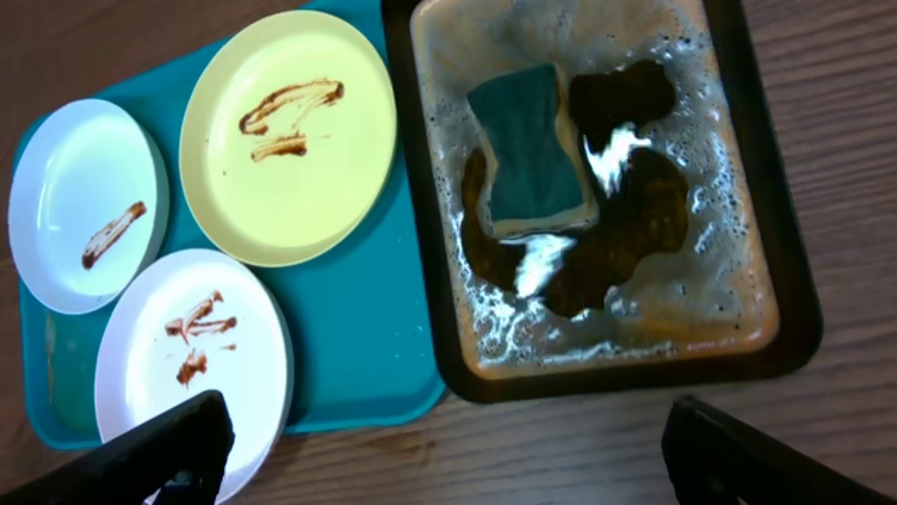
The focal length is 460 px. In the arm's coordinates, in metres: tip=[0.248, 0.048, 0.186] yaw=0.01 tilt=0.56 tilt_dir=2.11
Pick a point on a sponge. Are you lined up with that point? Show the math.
Sponge: pixel (530, 147)
Spot straight below the gripper: (539, 325)
Gap right in the picture ≈ -0.002 m
Gap up in the picture ≈ 0.102 m
Picture right, in the arm's axes = (cos(yaw), sin(yaw)) = (cos(0.01), sin(0.01)) = (1.000, 0.010)
Picture up, in the arm's axes = (-sin(yaw), cos(yaw)) = (-0.010, 1.000)
Move = gap right * picture right + gap up * picture up = -0.002 * (1.000, 0.010) + 0.102 * (-0.010, 1.000) = (-0.003, 0.102) m
New position = tip + move = (0.248, 0.048) + (-0.003, 0.102) = (0.245, 0.150) m
Distance to move = sqrt((-0.003)^2 + 0.102^2) = 0.102 m
Lined up (within 0.02 m)? 0.102 >= 0.02, so no
